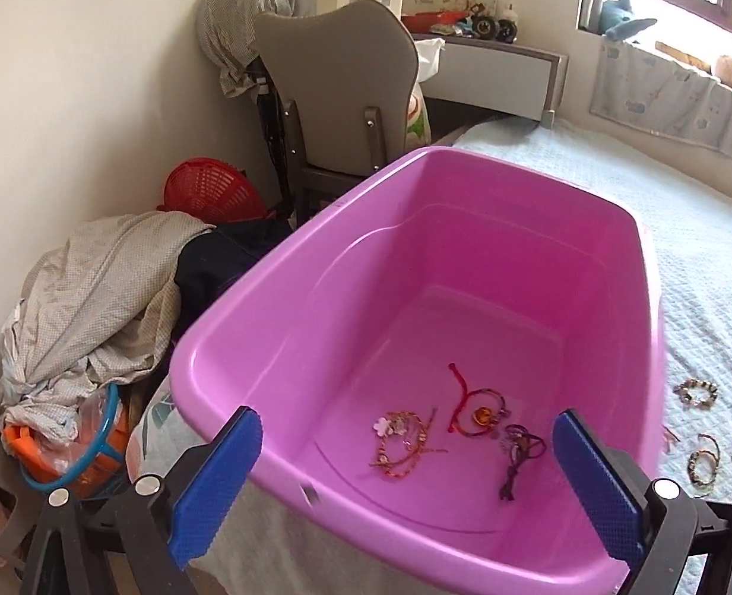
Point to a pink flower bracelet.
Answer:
(399, 440)

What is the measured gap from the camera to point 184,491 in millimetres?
68

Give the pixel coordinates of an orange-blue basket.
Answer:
(76, 452)

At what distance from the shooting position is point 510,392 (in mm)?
354

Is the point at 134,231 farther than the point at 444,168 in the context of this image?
Yes

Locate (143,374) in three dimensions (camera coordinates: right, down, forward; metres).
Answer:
(-0.473, 0.156, 0.654)

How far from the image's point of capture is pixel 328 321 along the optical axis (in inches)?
12.00

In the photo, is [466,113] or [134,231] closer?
[134,231]

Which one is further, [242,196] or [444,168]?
[242,196]

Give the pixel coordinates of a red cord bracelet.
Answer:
(477, 407)

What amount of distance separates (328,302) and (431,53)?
0.76m

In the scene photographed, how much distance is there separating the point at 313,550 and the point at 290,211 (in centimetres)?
118.6

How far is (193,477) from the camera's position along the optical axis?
7.3 centimetres

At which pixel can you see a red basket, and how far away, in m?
(209, 193), 0.917 m

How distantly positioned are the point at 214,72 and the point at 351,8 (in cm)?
65.8

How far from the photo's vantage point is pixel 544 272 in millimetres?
377

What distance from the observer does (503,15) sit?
3.099 ft

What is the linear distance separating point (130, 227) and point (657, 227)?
1219 mm

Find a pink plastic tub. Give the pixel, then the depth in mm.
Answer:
[266, 291], 226 mm

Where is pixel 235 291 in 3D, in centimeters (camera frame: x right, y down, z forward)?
(-7.9, -0.4, 21.0)

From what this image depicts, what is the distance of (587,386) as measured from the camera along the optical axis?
0.849 ft

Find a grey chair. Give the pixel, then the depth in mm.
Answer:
(343, 95), 782 mm

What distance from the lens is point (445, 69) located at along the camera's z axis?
87.7 cm
